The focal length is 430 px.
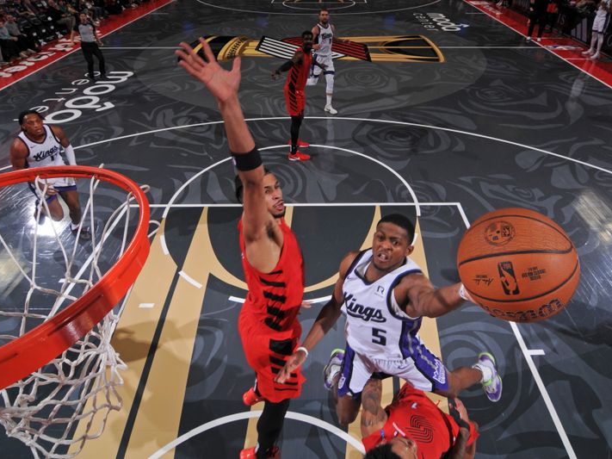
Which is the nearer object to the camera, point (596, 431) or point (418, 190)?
point (596, 431)

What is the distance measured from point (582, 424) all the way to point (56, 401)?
3878 millimetres

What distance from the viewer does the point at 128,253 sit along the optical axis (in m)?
2.53

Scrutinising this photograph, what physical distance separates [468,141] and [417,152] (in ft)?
3.61

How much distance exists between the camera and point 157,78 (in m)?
11.1

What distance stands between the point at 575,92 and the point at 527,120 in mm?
2331

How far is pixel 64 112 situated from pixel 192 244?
5965 mm

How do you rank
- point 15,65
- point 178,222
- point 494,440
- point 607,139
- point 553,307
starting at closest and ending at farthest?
point 553,307 < point 494,440 < point 178,222 < point 607,139 < point 15,65

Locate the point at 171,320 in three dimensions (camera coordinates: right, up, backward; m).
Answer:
(-1.39, -0.95, -4.47)

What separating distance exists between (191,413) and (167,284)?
1.70m

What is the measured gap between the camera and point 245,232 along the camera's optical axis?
2273 millimetres

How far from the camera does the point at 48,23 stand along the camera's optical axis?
1479 cm

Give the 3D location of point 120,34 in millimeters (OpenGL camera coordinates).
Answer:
(-6533, 6900, -15217)

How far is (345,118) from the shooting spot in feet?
28.9

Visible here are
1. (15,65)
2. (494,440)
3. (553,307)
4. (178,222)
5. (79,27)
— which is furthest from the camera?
(15,65)

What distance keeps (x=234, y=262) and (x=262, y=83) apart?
6.80 meters

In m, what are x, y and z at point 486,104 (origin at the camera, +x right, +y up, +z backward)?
(3.92, 2.70, -9.26)

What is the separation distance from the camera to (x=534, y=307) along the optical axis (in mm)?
2325

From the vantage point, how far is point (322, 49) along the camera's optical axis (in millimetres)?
9005

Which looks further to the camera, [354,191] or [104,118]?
[104,118]

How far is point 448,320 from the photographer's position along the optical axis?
14.4 ft

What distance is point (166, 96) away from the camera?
10.1m

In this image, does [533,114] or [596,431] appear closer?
[596,431]
